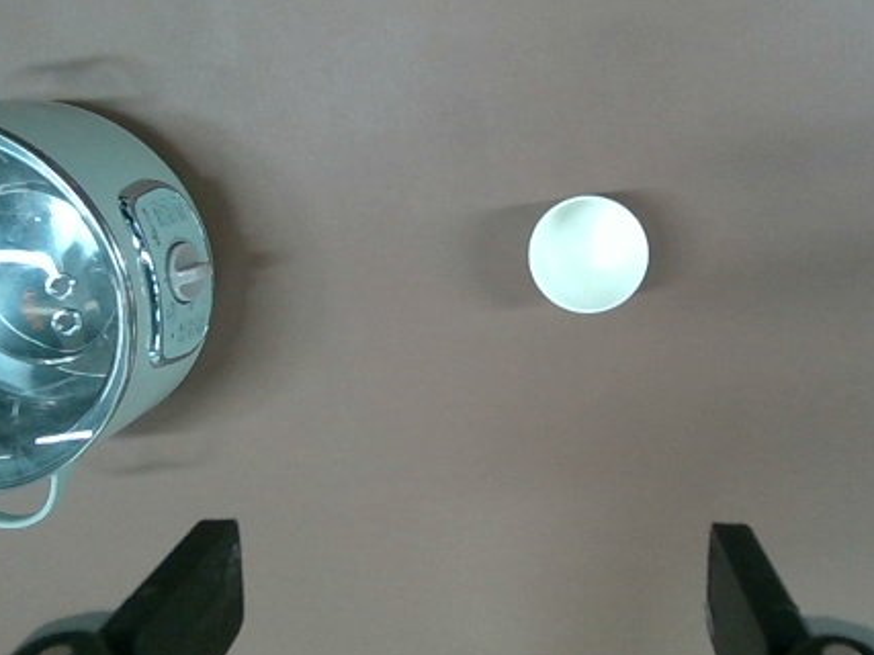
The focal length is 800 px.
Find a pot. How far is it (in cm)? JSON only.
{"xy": [37, 263], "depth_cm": 55.6}
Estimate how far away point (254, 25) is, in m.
0.571
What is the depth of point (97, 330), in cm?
56.1
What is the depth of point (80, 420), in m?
0.508
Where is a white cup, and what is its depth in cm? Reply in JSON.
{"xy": [588, 252], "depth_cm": 53.2}
